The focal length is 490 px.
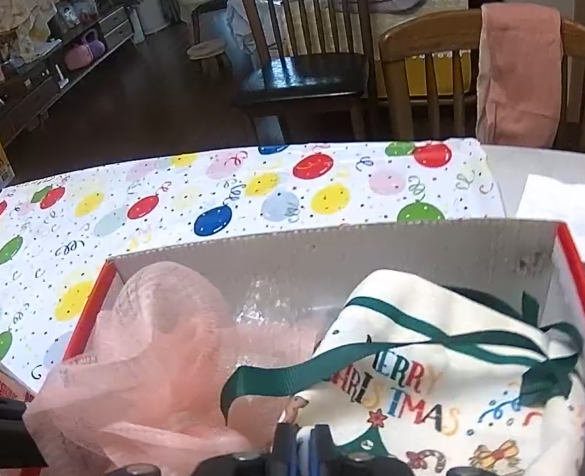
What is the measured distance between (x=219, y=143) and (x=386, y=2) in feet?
3.448

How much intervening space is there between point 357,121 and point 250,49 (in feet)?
4.031

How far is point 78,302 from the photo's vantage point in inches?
17.66

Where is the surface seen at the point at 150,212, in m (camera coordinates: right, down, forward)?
(-0.159, -0.032, 0.535)

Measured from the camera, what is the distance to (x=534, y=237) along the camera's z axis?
0.831ft

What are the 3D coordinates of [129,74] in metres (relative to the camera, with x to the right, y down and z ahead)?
(-1.296, -1.347, 3.628)

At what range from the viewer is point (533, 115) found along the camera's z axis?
33.22 inches

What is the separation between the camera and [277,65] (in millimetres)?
1725

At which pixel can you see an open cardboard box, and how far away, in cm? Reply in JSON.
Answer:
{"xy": [334, 254], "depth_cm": 28.4}

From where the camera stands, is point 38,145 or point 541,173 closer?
point 541,173

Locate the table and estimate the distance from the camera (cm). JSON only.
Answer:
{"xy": [158, 202], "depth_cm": 54.6}

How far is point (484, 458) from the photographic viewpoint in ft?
0.543

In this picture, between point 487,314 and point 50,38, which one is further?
point 50,38

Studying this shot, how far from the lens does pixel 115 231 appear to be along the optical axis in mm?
524

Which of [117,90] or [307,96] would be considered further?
[117,90]

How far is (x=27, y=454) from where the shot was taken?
0.165 metres

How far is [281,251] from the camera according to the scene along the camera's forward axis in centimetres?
28.7

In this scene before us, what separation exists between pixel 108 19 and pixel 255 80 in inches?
119.48

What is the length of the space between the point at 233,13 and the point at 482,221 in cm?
251.1
